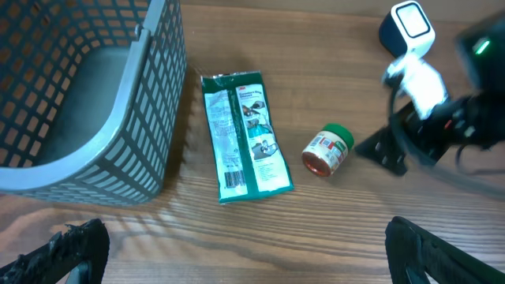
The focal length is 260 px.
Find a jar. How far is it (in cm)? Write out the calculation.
Position in the image: (325, 153)
Edge pixels: (310, 171), (345, 128)
Size in the image = sqrt((345 - 310)^2 + (171 - 128)^2) = 55 px
Actual size: about 10.0 cm
Distance = focal length * actual size / size in the image = 260 * 10.0 / 55 = 47.3 cm
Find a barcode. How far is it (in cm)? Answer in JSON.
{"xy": [233, 177], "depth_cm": 47.2}
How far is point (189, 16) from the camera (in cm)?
68.7
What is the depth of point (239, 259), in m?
0.426
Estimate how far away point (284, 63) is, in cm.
62.2
